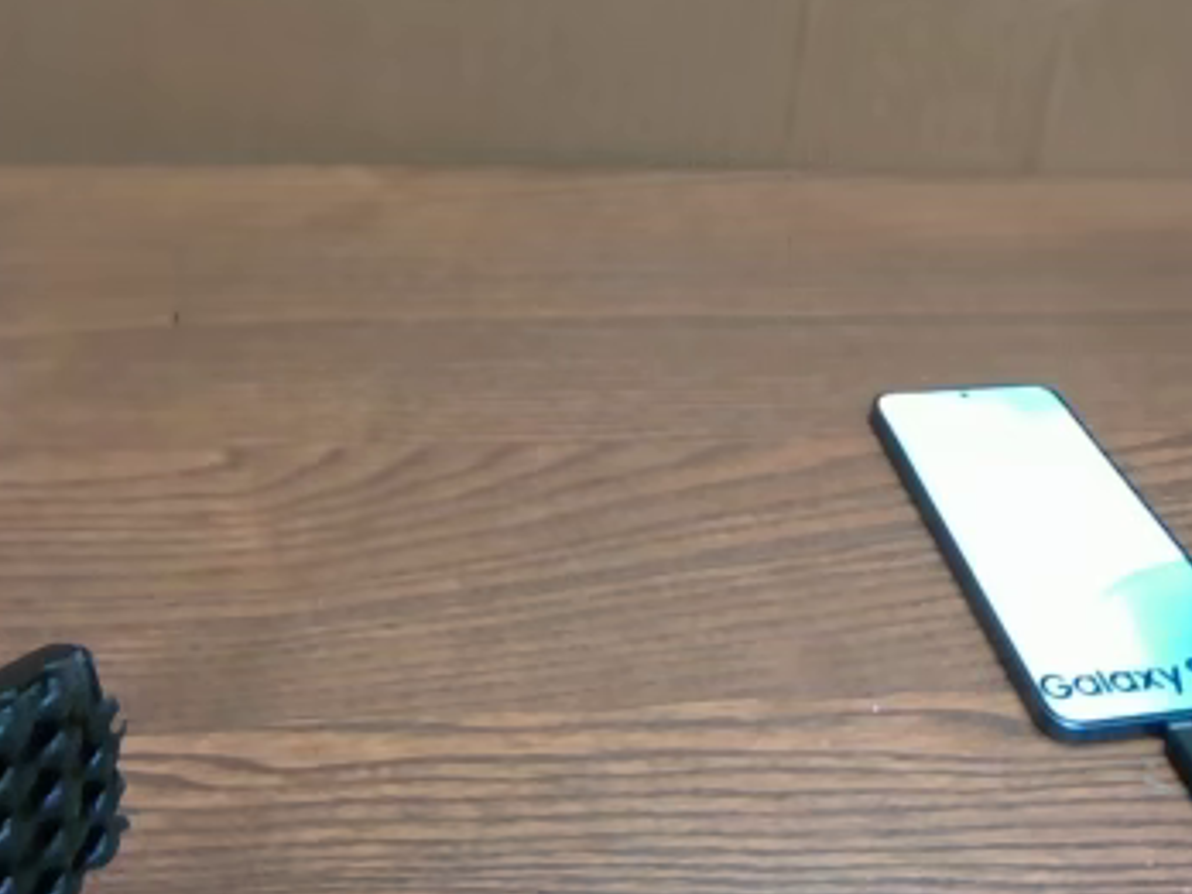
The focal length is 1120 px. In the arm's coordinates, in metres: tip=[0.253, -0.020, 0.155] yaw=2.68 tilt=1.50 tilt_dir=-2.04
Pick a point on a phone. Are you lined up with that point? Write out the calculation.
Phone: pixel (1114, 628)
Going straight down, the gripper lands: below the picture
Gap right in the picture ≈ 0.147 m
Gap up in the picture ≈ 0.168 m
Picture right, in the arm's axes = (cos(yaw), sin(yaw)) = (cos(2.68), sin(2.68)) = (-0.895, 0.445)
Picture up, in the arm's axes = (-sin(yaw), cos(yaw)) = (-0.445, -0.895)
Move = gap right × picture right + gap up × picture up = 0.147 × (-0.895, 0.445) + 0.168 × (-0.445, -0.895) = (-0.206, -0.085) m
New position = tip + move = (0.253, -0.020) + (-0.206, -0.085) = (0.047, -0.105) m
Distance to move = √((-0.206)² + (-0.085)²) = 0.223 m
Lined up (within 0.02 m)? 0.223 ≥ 0.02, so no
